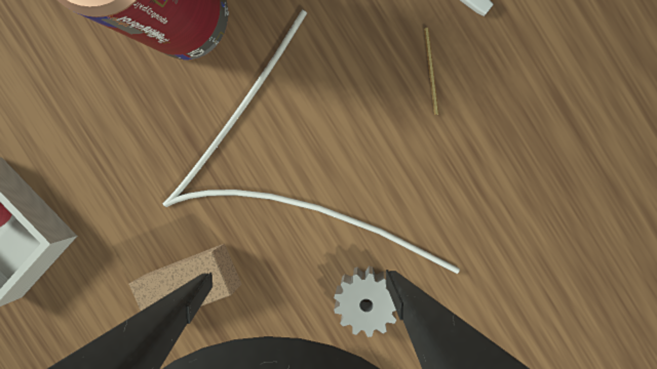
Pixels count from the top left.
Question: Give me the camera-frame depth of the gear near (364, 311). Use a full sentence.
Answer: The gear near (364, 311) appears at a camera distance of 297 millimetres.

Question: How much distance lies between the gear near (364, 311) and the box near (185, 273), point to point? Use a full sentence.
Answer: The box near (185, 273) lies at a distance from the gear near (364, 311) of about 151 millimetres.

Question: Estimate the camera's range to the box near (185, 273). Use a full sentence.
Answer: The box near (185, 273) lies at roughly 302 millimetres from the camera.

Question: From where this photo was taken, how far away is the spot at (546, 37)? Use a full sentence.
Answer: Relative to the camera, the spot at (546, 37) sits at a depth of 279 millimetres.

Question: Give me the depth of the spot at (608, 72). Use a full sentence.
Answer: Relative to the camera, the spot at (608, 72) sits at a depth of 276 millimetres.

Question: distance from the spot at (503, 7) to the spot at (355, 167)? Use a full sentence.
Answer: The distance of the spot at (503, 7) from the spot at (355, 167) is about 167 millimetres.

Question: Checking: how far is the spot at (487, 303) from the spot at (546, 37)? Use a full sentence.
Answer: The Euclidean distance from the spot at (487, 303) to the spot at (546, 37) measures 216 millimetres.

